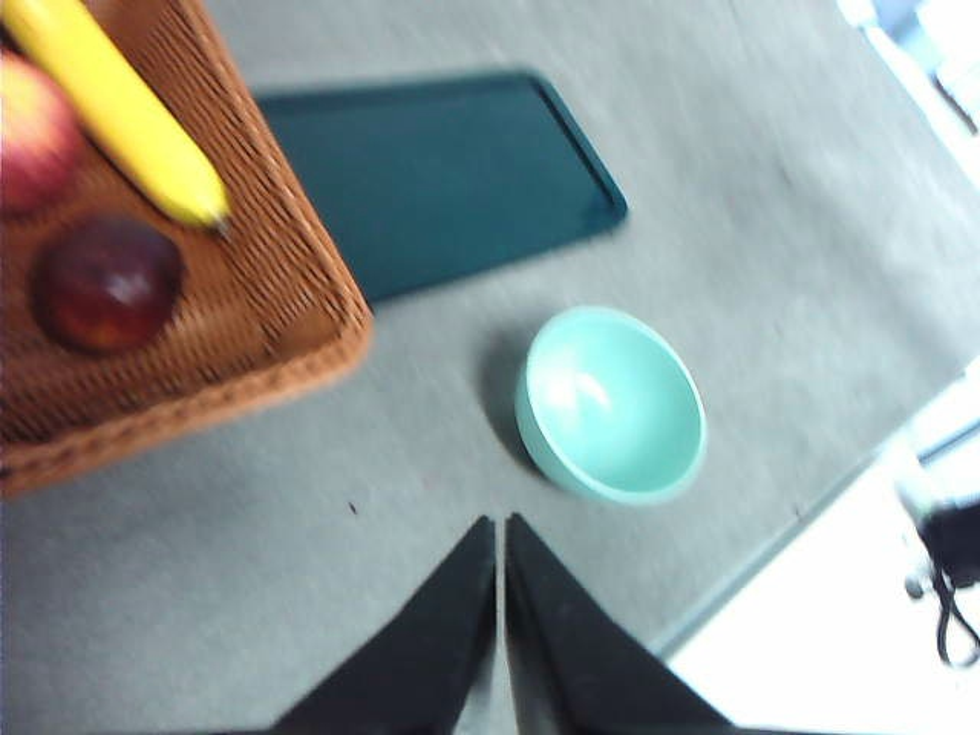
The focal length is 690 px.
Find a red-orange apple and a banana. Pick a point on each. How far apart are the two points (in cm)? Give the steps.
Red-orange apple: pixel (42, 137), depth ≈ 30.5 cm
Banana: pixel (55, 31), depth ≈ 33.7 cm
Difference across the image ≈ 6.5 cm
Depth difference = 33.7 - 30.5 = 3.2 cm
Total distance = √(difference across the image² + depth difference²) = √(6.5² + 3.2²) = 7.2 cm
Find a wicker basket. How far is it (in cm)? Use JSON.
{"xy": [270, 322], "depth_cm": 37.4}
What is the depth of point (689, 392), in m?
0.43
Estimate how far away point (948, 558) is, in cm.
52.4
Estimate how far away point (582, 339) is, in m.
0.44
